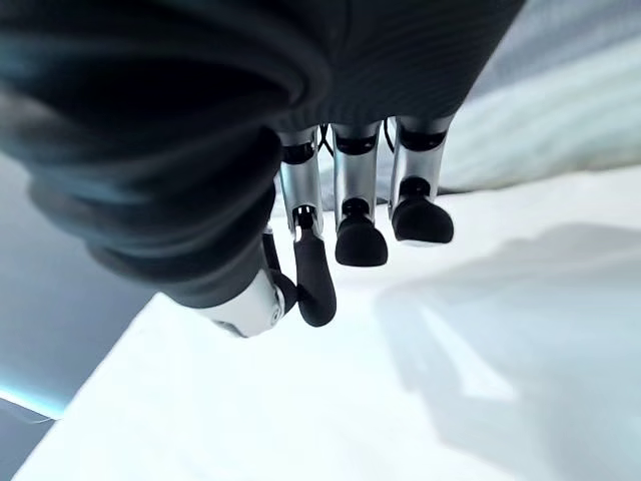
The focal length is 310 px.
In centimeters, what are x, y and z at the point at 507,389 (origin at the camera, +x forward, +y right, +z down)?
(21.0, 13.4, 8.8)

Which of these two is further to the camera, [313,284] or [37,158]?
[313,284]

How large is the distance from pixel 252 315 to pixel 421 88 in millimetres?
86

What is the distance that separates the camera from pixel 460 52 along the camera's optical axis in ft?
0.220

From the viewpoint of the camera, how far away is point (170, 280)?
7.6cm

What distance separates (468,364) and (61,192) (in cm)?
25.6

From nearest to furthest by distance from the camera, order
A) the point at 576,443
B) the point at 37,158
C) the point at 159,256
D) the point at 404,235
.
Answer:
1. the point at 37,158
2. the point at 159,256
3. the point at 404,235
4. the point at 576,443

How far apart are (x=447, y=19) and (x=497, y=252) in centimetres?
26.3

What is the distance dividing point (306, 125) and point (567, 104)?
10.23 inches

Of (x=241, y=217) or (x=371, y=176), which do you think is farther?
(x=371, y=176)

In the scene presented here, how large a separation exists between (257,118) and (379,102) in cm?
3.6

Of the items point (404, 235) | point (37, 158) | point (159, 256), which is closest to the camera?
point (37, 158)

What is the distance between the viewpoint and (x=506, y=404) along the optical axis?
0.205 metres

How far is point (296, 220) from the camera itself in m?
0.152

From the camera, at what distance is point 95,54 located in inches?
1.69

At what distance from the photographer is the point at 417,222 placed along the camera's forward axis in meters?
0.130

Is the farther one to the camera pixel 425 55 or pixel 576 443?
pixel 576 443

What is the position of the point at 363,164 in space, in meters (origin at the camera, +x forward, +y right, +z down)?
(0.143, 0.026, -0.041)

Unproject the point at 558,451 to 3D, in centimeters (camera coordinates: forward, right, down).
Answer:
(17.9, 14.4, 11.2)

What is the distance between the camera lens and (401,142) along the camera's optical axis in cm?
13.1

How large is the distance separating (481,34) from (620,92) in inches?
9.84

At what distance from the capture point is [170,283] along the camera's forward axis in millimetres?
77

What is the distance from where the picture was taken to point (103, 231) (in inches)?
2.42
